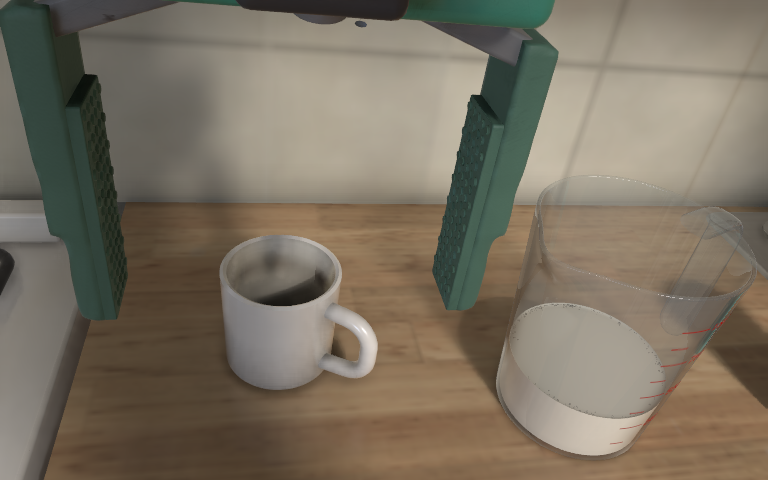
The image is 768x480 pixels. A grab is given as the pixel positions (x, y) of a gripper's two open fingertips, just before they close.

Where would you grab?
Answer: [[219, 338], [350, 300]]

